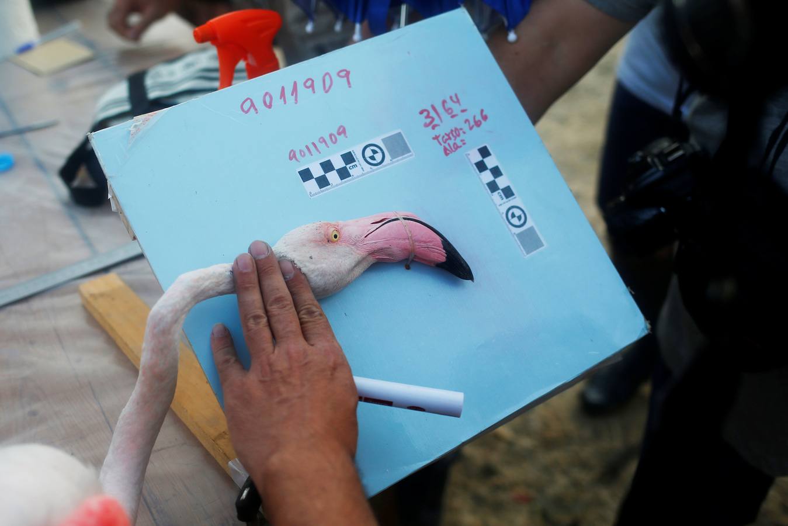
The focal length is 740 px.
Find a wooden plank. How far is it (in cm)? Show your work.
Position in the image: (190, 370)
Endpoints: (94, 279), (236, 456)
Span in the image = √((236 − 94)² + (456 − 279)²) = 227 px
Physical span ≈ 24.8 cm
Depth = focal length × physical span ÷ span in the image = 740 × 24.8 ÷ 227 = 80.8 cm
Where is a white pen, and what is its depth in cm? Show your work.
Position in the image: (410, 397)
Endpoints: (356, 387), (462, 405)
Span in the image = √((462 − 356)² + (405 − 387)²) = 108 px
Physical span ≈ 9.5 cm
Depth = focal length × physical span ÷ span in the image = 740 × 9.5 ÷ 108 = 65.1 cm
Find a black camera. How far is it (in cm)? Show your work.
Position in the image: (656, 196)
Endpoints: (624, 251), (687, 142)
Span in the image = √((687 − 624)² + (251 − 142)²) = 126 px
Physical span ≈ 14.4 cm
Depth = focal length × physical span ÷ span in the image = 740 × 14.4 ÷ 126 = 84.6 cm
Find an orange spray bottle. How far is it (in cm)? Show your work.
Position in the image: (243, 42)
Endpoints: (198, 42), (273, 40)
Span in the image = √((273 − 198)² + (42 − 40)²) = 75 px
Physical span ≈ 8.3 cm
Depth = focal length × physical span ÷ span in the image = 740 × 8.3 ÷ 75 = 81.9 cm
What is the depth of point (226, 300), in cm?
66.5
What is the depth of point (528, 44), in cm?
87.1
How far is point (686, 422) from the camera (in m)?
0.95
